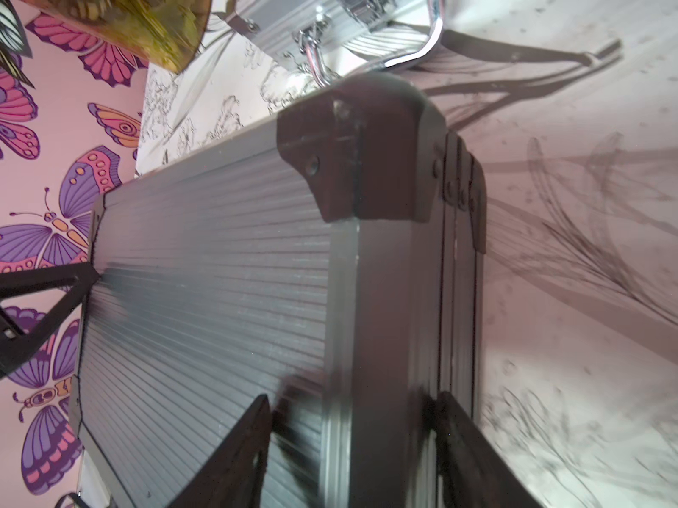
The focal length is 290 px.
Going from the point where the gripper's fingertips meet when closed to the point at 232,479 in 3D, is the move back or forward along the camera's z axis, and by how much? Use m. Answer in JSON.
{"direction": "back", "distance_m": 0.028}

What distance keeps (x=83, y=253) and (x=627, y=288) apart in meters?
0.756

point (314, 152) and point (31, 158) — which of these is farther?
point (31, 158)

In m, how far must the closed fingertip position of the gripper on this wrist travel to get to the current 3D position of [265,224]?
0.067

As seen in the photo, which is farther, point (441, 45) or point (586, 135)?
point (441, 45)

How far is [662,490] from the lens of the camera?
0.332ft

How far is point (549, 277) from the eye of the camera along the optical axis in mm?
127

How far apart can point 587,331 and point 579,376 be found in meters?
0.018

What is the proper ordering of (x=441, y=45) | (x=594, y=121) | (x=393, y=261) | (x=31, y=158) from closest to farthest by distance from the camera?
(x=393, y=261) → (x=594, y=121) → (x=441, y=45) → (x=31, y=158)

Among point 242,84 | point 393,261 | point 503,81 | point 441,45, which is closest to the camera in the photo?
point 393,261

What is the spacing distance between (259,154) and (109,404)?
7.91 inches

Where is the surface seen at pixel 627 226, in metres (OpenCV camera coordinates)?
(0.120, -0.011, 0.112)

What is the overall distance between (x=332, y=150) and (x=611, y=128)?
129mm

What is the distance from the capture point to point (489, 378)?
0.141 m

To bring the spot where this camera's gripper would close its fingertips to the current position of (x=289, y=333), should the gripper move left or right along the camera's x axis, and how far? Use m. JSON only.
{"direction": "left", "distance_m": 0.021}

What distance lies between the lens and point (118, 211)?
22.7 centimetres

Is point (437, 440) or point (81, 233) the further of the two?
point (81, 233)

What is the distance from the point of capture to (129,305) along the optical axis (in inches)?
7.57

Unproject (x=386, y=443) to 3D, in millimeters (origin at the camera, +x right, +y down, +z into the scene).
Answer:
(11, 42, 68)

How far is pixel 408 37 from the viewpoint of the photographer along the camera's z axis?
0.185m

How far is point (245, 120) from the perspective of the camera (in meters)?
0.308

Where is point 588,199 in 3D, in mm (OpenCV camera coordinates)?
(111, -23, 120)

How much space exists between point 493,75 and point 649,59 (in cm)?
6.2

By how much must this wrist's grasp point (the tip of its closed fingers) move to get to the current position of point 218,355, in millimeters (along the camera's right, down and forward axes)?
(-53, -11, 21)

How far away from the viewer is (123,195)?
0.738 feet

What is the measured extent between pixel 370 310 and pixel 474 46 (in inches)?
6.54

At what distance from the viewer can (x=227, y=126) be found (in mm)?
331
